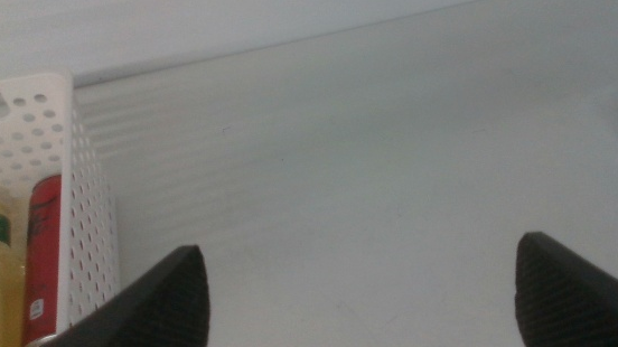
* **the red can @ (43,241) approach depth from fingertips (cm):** 23.8
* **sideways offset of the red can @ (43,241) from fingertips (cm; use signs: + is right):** -24.0
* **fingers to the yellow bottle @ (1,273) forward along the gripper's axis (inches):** 8.0
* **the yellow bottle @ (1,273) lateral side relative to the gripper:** left
